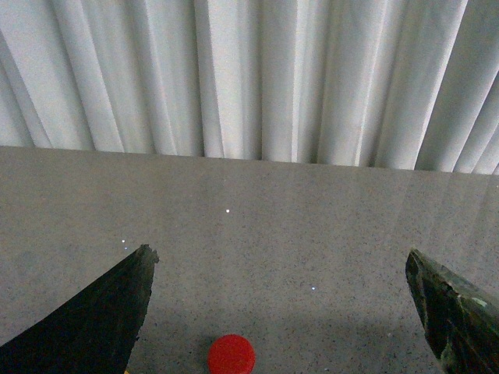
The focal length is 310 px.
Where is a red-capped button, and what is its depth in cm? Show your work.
Position in the image: (231, 354)
Edges: (208, 354), (255, 354)
Span in pixels = 255 - 208 = 47 px
Physical span: about 3.7 cm
Distance = focal length * physical span / span in pixels = 310 * 3.7 / 47 = 24.4 cm
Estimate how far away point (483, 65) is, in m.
0.529
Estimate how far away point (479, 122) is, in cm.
59.9
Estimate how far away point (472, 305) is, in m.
0.072
